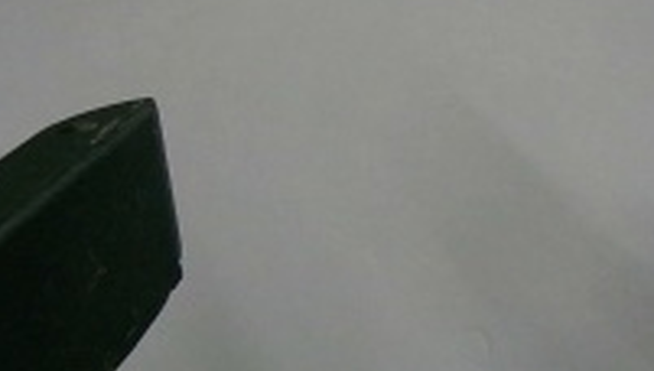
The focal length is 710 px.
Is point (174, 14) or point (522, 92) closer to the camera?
point (522, 92)

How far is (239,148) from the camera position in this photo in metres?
0.180

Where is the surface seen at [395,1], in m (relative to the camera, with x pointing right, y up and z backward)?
(0.018, 0.048, -0.182)

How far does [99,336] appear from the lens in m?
0.078

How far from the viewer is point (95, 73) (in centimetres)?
21.0

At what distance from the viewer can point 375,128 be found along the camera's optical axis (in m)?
0.167

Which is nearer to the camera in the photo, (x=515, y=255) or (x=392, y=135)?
(x=515, y=255)

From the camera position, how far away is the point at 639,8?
15.4cm

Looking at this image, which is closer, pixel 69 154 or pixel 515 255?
pixel 69 154

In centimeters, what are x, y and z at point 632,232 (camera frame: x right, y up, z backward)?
(6.1, -1.0, -13.4)

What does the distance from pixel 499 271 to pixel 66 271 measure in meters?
0.091

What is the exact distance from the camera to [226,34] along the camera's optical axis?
0.199 meters

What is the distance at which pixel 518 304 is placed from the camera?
0.450 feet

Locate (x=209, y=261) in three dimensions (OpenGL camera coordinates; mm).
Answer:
(-25, -17, -170)

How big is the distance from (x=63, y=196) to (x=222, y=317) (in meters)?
0.094

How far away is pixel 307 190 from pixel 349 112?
0.071 ft

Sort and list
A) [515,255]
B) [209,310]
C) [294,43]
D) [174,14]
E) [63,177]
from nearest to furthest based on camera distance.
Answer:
[63,177]
[515,255]
[209,310]
[294,43]
[174,14]

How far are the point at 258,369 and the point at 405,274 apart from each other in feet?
0.116

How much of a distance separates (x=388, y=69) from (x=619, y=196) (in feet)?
0.213

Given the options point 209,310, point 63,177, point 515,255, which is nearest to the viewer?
point 63,177

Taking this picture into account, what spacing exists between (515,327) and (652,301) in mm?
27

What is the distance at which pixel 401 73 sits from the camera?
0.171 metres

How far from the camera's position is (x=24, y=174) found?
75mm
